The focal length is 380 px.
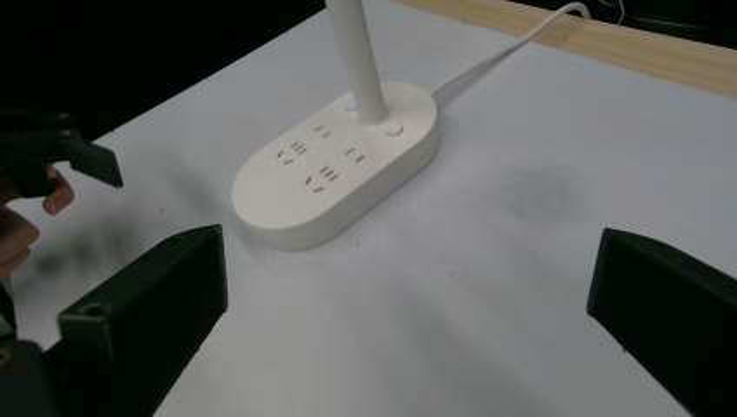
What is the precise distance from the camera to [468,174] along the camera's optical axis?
28.4 centimetres

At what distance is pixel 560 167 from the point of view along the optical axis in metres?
0.269

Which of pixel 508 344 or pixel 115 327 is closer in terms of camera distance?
pixel 115 327

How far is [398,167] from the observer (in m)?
0.277

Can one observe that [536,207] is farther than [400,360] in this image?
Yes

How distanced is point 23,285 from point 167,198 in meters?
0.136

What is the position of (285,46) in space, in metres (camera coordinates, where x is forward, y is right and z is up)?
(0.482, -0.104, 0.210)

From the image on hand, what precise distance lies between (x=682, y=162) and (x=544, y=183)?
8.7 cm

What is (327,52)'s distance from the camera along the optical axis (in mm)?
447

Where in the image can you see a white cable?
(513, 47)

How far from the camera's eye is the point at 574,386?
18.5 cm

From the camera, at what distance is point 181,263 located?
0.244ft

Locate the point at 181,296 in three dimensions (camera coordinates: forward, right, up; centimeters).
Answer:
(7.4, -3.7, -1.7)

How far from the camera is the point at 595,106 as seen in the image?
0.298 meters

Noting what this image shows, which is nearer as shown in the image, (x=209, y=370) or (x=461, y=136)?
(x=209, y=370)

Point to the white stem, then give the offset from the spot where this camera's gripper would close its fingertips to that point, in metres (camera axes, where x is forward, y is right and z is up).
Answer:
(360, 58), offset (0.142, -0.013, 0.111)

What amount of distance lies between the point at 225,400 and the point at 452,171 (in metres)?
0.218

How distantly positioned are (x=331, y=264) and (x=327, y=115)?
132 millimetres

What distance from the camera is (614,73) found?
316 millimetres
